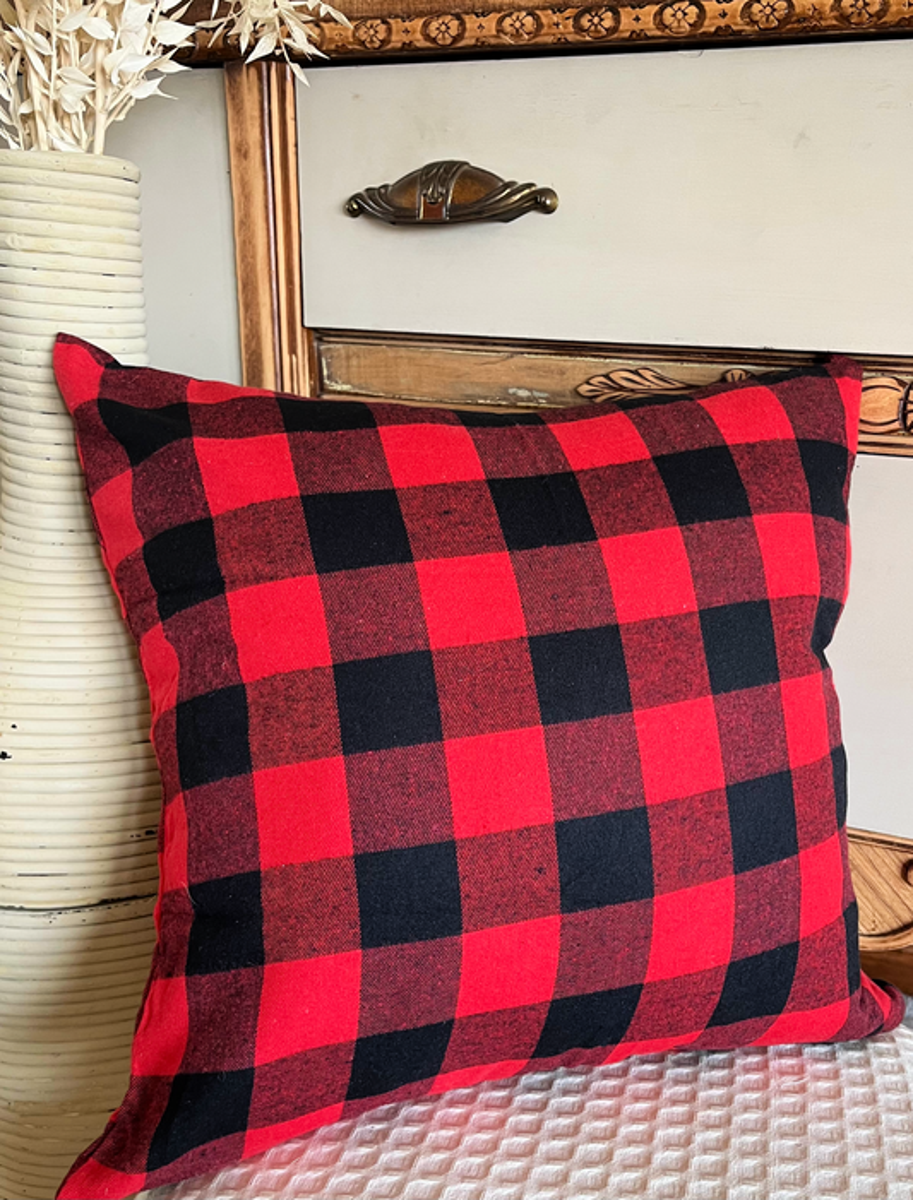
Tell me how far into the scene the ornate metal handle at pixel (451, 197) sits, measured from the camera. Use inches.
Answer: 37.8 inches
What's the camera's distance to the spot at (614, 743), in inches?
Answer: 30.4 inches
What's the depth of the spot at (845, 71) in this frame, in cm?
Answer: 87.5 centimetres
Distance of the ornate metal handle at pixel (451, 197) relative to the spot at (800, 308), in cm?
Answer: 21.4 centimetres
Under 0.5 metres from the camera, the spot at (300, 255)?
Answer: No
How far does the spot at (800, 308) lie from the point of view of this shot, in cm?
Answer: 91.6 centimetres
